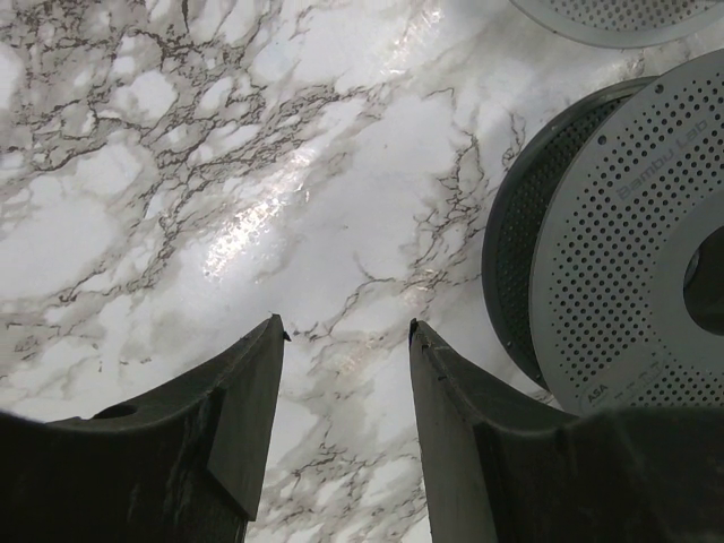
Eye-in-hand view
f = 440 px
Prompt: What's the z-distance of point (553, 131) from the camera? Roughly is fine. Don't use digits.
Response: Two hundred thirty-eight millimetres.

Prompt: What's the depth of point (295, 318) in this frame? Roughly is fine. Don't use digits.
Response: Two hundred fifty-four millimetres.

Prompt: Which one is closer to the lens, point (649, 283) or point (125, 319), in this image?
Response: Point (649, 283).

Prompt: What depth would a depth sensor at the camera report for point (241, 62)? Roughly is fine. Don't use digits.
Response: Two hundred twenty-three millimetres.

